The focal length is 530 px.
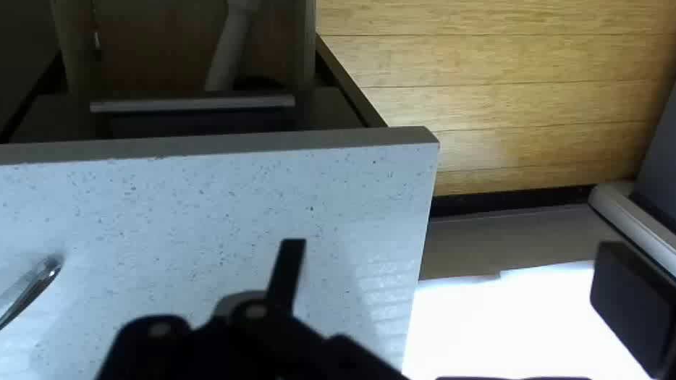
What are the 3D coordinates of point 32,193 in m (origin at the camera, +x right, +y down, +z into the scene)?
(-0.225, 0.003, 0.395)

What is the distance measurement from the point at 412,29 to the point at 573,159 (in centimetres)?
73.3

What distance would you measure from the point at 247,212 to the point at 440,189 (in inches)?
49.40

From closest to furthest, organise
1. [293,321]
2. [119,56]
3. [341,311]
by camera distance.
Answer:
1. [293,321]
2. [341,311]
3. [119,56]

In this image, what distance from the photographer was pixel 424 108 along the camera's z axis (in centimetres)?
147.7

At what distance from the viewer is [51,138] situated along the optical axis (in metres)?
0.463

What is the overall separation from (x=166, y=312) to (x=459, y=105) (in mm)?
1185

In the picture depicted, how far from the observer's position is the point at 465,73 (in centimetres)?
144.9

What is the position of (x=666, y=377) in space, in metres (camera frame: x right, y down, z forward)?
(0.055, 0.031, 0.087)

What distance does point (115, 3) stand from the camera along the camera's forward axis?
61.3cm

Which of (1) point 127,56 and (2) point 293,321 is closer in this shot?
(2) point 293,321

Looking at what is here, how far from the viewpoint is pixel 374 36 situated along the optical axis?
4.389 ft

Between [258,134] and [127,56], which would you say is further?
[127,56]

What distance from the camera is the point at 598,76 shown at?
1.551 m

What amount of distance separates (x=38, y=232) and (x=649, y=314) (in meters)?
0.417

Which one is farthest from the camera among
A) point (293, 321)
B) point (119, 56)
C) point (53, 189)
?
point (119, 56)

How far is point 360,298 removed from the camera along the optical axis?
53.0 centimetres

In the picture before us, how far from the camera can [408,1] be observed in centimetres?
131.2

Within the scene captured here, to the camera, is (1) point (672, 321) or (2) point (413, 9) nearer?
(1) point (672, 321)

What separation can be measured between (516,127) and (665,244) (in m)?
0.543

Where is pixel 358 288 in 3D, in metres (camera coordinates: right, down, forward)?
(0.021, 0.097, 0.522)

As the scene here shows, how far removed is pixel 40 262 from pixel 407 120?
3.841 ft

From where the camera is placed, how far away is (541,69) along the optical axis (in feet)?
4.913
